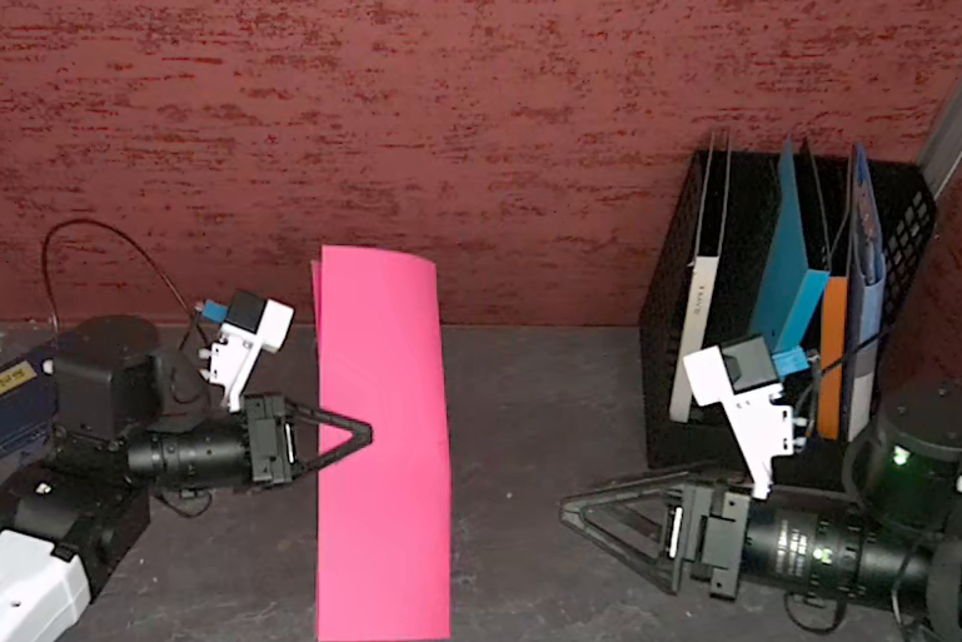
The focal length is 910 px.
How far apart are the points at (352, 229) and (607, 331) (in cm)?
37.0
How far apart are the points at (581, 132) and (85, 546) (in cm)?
75.7
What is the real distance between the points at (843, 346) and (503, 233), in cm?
41.3
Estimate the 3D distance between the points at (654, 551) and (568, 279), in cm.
74.7
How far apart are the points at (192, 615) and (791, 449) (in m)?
0.651
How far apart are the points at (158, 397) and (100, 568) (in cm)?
11.7
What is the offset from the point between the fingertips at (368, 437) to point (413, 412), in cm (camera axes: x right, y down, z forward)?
3.6, -1.9, 2.8
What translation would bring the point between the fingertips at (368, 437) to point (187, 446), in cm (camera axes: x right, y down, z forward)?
-12.4, 0.4, -6.4
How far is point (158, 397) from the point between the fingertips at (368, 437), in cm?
16.5
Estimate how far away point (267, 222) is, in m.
1.118
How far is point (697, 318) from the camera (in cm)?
92.3
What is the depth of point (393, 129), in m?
1.027
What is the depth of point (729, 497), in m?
0.484
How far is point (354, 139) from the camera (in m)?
1.036
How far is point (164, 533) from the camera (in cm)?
103.2
